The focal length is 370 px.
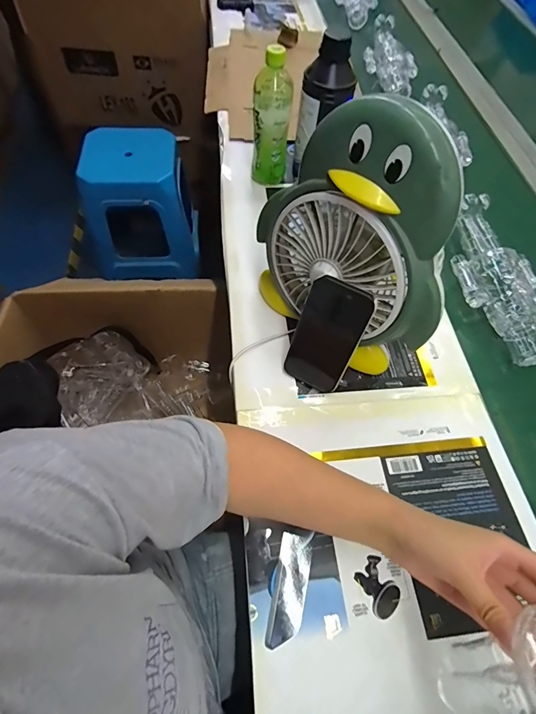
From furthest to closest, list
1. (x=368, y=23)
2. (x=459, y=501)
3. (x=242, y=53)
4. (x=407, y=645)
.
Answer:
(x=368, y=23)
(x=242, y=53)
(x=459, y=501)
(x=407, y=645)

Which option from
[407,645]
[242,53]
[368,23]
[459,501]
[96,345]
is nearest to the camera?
[407,645]

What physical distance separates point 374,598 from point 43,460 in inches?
13.79

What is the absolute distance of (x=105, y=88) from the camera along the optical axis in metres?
1.23

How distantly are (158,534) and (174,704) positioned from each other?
11.1 cm

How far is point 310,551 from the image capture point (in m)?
0.40

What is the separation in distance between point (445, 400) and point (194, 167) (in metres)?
1.36

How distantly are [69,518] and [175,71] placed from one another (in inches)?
56.60

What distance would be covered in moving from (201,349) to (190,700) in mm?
684

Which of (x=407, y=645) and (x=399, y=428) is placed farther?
(x=399, y=428)

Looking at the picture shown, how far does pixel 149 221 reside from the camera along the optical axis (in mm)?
1465

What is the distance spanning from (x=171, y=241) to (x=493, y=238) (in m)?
1.00

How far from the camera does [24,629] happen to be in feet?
0.58

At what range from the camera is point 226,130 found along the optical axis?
0.78 metres

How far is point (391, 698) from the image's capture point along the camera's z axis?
13.55 inches

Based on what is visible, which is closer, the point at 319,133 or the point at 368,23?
the point at 319,133

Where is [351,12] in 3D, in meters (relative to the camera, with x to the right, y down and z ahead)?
(0.252, -1.034, 1.105)

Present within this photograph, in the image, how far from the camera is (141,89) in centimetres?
123.0

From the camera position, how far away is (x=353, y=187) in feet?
1.19

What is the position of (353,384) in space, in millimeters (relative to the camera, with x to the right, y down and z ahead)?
(116, 38, 505)

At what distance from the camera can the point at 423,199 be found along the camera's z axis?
1.095ft

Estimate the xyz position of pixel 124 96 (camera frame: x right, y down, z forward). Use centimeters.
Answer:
(-48.8, -88.6, 125.2)
